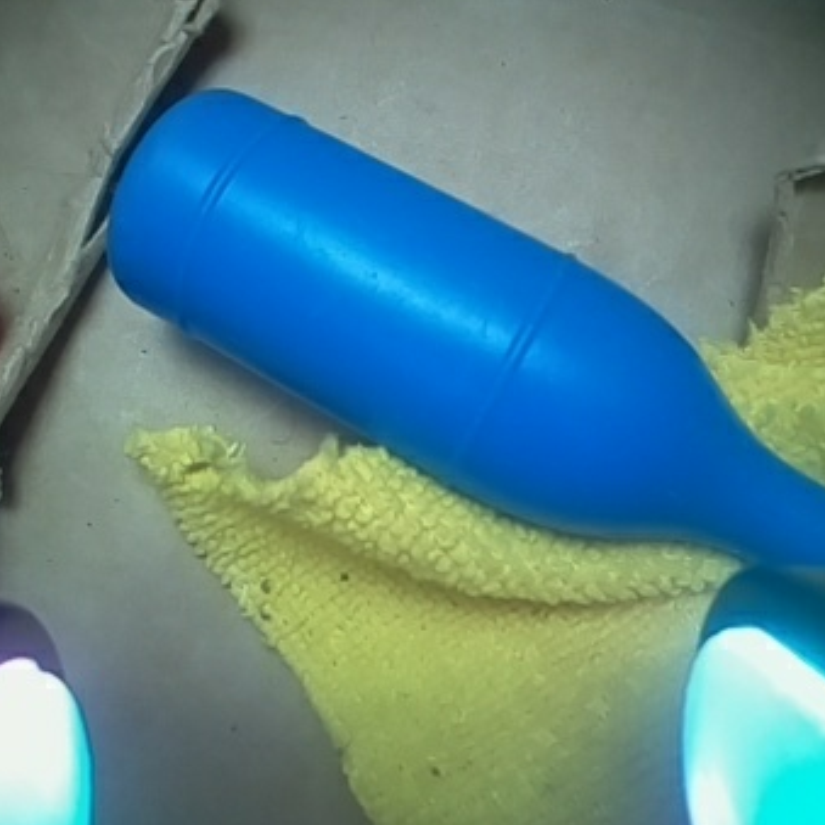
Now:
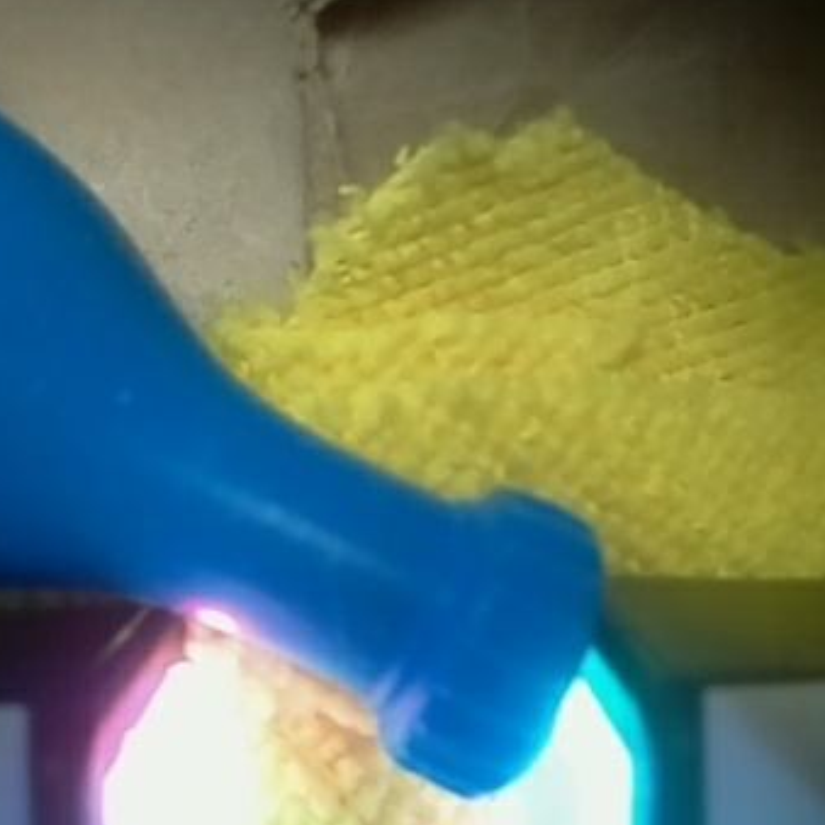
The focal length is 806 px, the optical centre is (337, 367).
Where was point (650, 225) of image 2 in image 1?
out of view
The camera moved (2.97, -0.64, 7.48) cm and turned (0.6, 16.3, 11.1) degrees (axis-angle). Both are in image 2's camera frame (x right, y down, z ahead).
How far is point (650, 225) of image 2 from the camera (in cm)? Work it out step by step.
Same point in image 1: out of view, so can't triangulate
Depth by eye ≈ 7.2 cm
